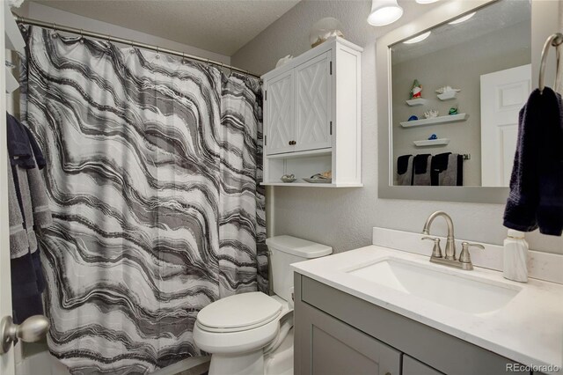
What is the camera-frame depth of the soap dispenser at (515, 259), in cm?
87.1
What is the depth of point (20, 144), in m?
0.977
